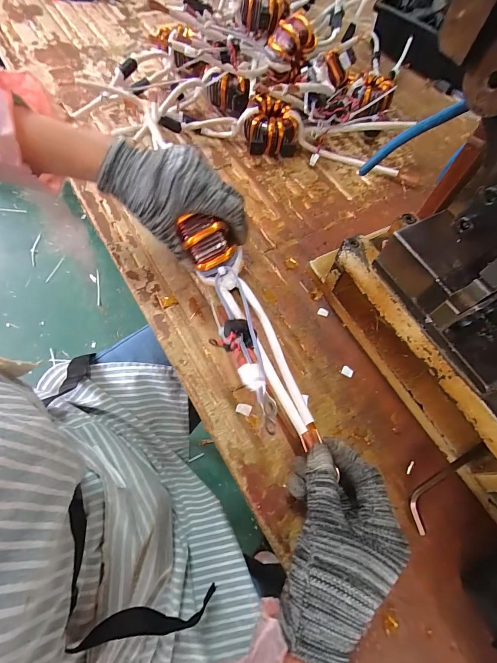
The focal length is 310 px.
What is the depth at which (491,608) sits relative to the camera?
220 mm

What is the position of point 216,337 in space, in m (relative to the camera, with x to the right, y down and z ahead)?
(-0.035, 0.007, 0.333)

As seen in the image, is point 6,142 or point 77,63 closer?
point 6,142

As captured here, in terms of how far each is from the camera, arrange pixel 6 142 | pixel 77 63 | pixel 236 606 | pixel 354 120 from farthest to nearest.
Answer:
1. pixel 77 63
2. pixel 354 120
3. pixel 236 606
4. pixel 6 142

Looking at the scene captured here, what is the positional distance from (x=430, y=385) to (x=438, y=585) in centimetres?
16.2

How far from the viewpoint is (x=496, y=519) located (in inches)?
10.46

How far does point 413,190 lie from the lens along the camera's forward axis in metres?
0.442

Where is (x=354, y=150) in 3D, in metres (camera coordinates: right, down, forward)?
(0.162, -0.277, 0.476)

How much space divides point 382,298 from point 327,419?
0.126 m

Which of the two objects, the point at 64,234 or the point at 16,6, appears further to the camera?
the point at 64,234

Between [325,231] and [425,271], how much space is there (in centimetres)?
19.6

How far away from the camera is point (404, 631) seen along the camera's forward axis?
0.234m

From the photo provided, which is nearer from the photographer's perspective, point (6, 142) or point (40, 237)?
point (6, 142)

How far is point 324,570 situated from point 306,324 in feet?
0.724

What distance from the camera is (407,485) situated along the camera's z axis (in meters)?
0.279

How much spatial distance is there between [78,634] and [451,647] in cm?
29.2

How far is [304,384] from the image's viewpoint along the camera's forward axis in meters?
0.317

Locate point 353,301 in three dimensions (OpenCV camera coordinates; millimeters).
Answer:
(116, -33, 343)

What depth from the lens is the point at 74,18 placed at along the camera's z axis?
0.589 meters

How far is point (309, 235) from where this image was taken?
403 mm

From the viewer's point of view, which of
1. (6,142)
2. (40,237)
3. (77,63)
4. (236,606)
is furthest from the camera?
(40,237)

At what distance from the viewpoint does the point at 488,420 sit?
0.766 feet

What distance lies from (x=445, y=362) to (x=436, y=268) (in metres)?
0.076
